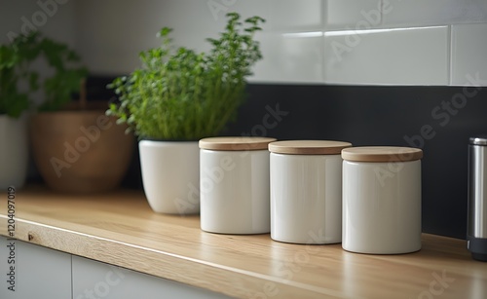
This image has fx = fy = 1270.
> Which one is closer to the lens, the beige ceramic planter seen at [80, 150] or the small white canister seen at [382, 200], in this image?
small white canister
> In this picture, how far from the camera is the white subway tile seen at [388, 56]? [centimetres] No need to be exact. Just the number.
177
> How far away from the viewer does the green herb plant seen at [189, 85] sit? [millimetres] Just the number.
1878
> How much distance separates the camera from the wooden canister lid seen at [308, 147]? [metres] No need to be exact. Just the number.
1.66
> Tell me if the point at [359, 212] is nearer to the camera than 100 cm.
no
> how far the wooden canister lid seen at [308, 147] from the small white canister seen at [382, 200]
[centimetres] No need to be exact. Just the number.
13
